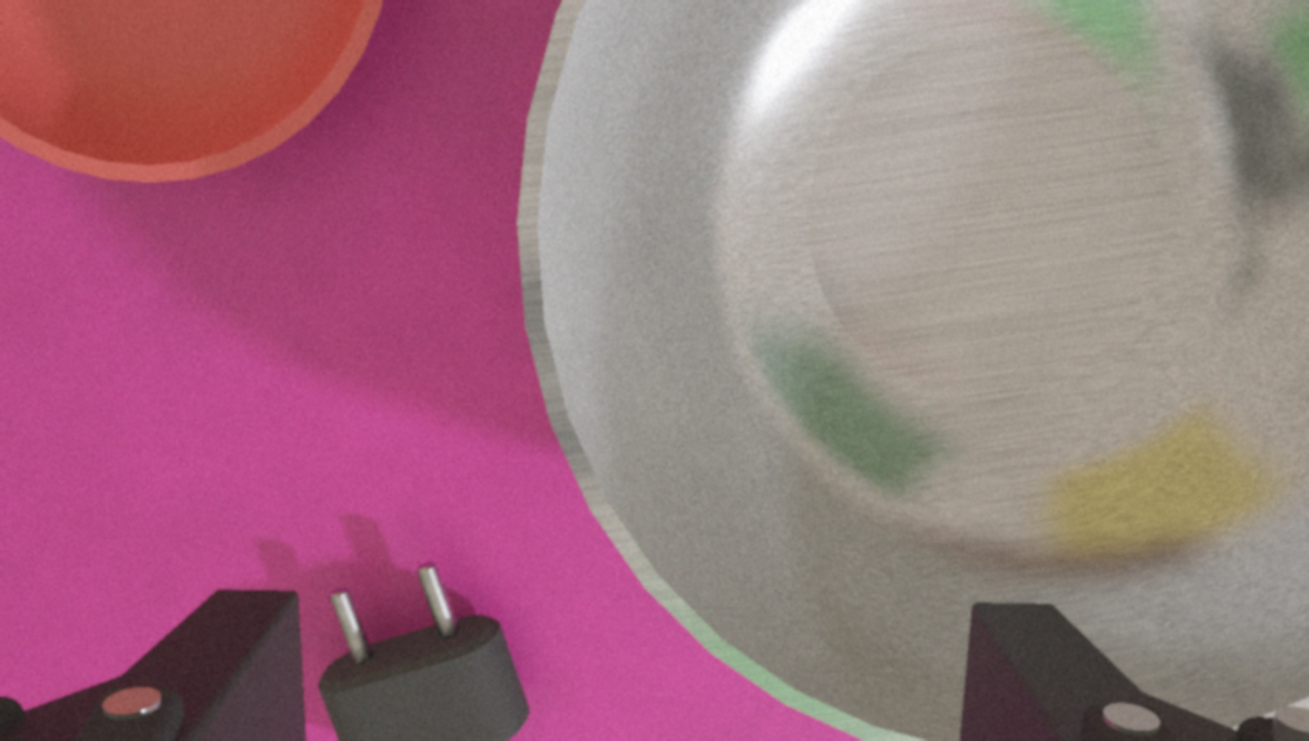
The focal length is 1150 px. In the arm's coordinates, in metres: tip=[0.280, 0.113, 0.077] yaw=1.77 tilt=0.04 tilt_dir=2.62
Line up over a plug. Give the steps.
Plug: pixel (423, 676)
Where the gripper would land: (629, 525)
Offset right in the image: about -0.040 m
Offset up in the image: about -0.046 m
Image right, in the arm's axes = (cos(yaw), sin(yaw)) = (cos(1.77), sin(1.77)) = (-0.198, 0.980)
Image up, in the arm's axes = (-sin(yaw), cos(yaw)) = (-0.980, -0.198)
Move = offset right * image right + offset up * image up = -0.040 * (-0.198, 0.980) + (-0.046) * (-0.980, -0.198) = (0.053, -0.030) m
Target = tip + move = (0.280, 0.113) + (0.053, -0.030) = (0.333, 0.083) m
Distance to move = sqrt(0.053^2 + (-0.030)^2) = 0.061 m
Lined up to begin with (within 0.02 m)? 0.061 >= 0.02, so no
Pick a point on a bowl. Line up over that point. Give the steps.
Bowl: pixel (936, 332)
Where the gripper would land: (629, 525)
Offset right in the image: about 0.063 m
Offset up in the image: about 0.024 m
Image right, in the arm's axes = (cos(yaw), sin(yaw)) = (cos(1.77), sin(1.77)) = (-0.198, 0.980)
Image up, in the arm's axes = (-sin(yaw), cos(yaw)) = (-0.980, -0.198)
Move = offset right * image right + offset up * image up = 0.063 * (-0.198, 0.980) + 0.024 * (-0.980, -0.198) = (-0.036, 0.057) m
Target = tip + move = (0.280, 0.113) + (-0.036, 0.057) = (0.244, 0.170) m
Distance to move = sqrt((-0.036)^2 + 0.057^2) = 0.067 m
Lined up to begin with (within 0.02 m)? 0.067 >= 0.02, so no
